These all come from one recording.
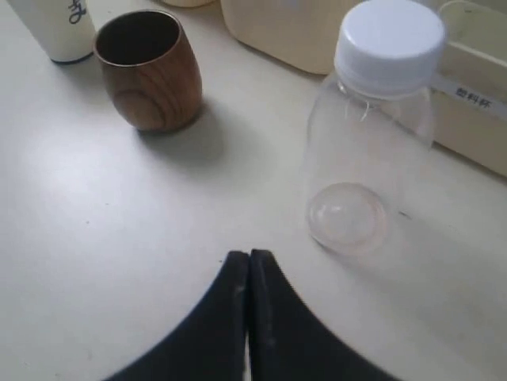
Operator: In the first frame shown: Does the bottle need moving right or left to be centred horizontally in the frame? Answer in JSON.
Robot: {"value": "left"}
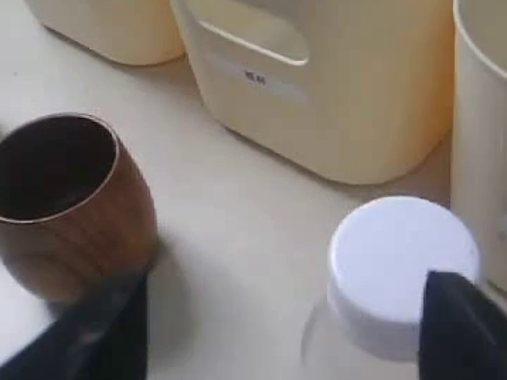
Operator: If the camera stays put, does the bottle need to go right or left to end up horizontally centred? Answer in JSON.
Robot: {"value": "left"}
